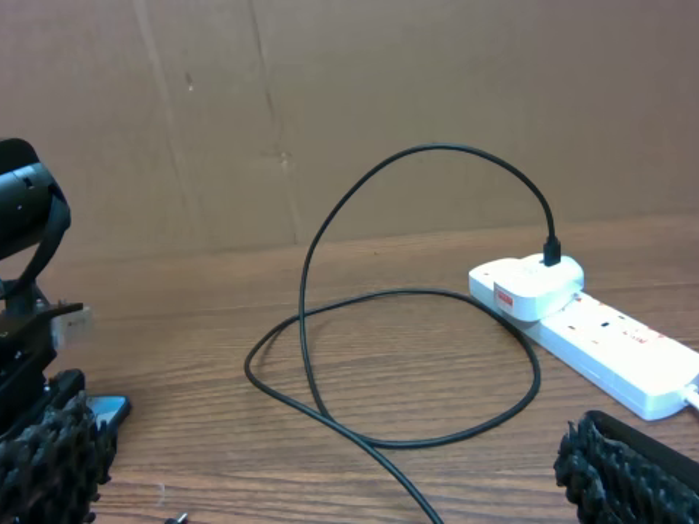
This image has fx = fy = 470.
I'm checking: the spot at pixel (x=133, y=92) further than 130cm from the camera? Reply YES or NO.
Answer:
NO
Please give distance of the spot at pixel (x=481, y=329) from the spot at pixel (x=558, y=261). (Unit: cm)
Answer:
8.8
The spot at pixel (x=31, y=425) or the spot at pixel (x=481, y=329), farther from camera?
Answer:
spot at pixel (x=481, y=329)
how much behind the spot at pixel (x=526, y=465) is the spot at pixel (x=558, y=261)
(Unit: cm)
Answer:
9.4
